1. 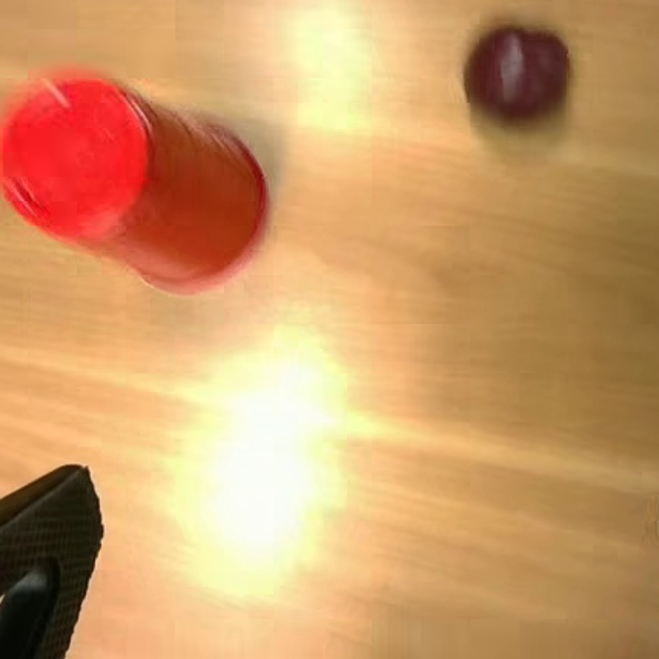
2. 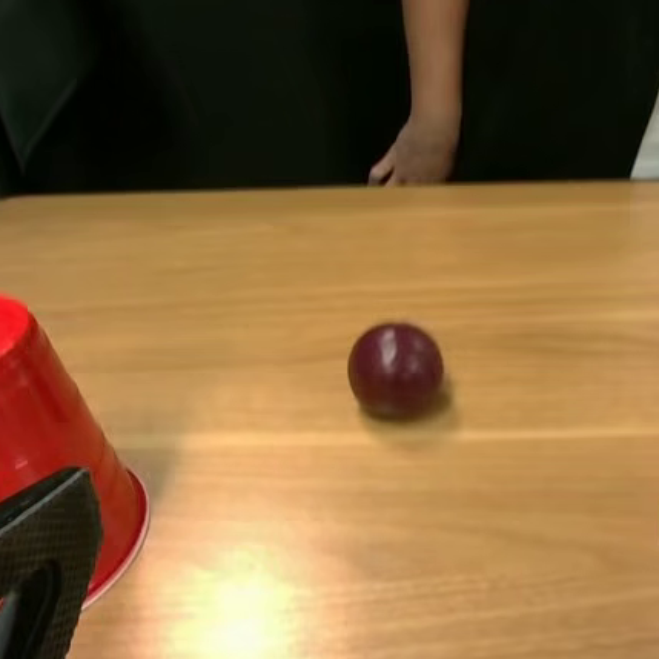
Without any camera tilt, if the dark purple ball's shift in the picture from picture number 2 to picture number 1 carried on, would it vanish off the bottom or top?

top

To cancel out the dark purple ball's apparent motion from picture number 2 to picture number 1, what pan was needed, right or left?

right

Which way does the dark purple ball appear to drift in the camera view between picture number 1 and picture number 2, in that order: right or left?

left

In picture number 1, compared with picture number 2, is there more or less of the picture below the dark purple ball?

more

